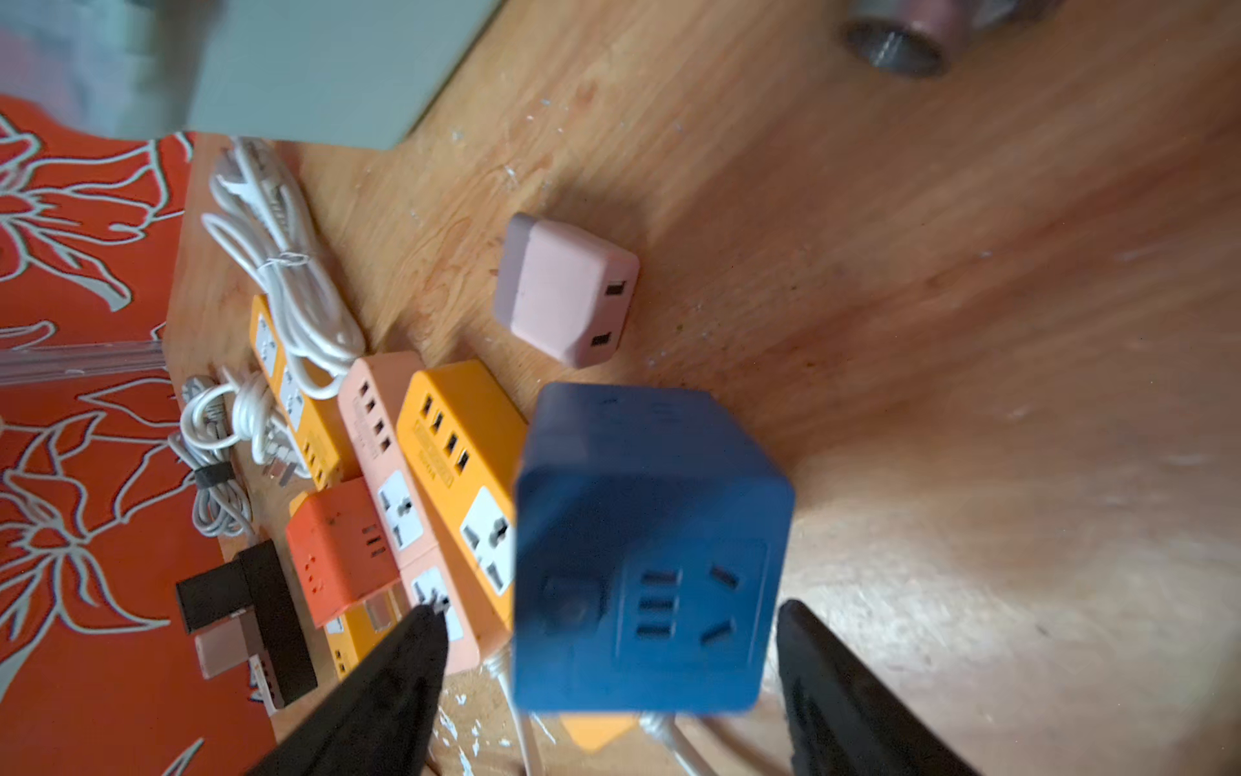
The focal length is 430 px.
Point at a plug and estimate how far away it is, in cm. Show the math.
Pixel: (566, 279)
Opposite edges: (499, 274), (626, 312)
Size in pixels = sqrt((626 - 499)^2 + (312 - 274)^2) = 133 px
Real size ≈ 4.9 cm
Distance from the camera = focal length * real size / size in pixels = 430 * 4.9 / 133 = 15.8 cm
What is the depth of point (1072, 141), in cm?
9.2
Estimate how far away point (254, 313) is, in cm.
32.7
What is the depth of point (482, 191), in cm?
20.2
